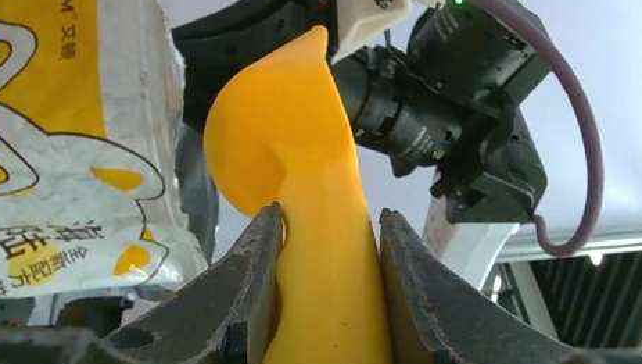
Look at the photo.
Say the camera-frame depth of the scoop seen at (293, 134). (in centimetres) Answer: The scoop seen at (293, 134) sits 16.6 cm from the camera.
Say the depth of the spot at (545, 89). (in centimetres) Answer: The spot at (545, 89) sits 76.9 cm from the camera.
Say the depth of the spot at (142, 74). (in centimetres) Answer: The spot at (142, 74) sits 25.1 cm from the camera.
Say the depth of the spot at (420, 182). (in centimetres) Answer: The spot at (420, 182) sits 88.7 cm from the camera.
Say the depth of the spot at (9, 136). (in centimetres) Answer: The spot at (9, 136) sits 25.4 cm from the camera.
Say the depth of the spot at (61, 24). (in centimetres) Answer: The spot at (61, 24) sits 25.1 cm from the camera.
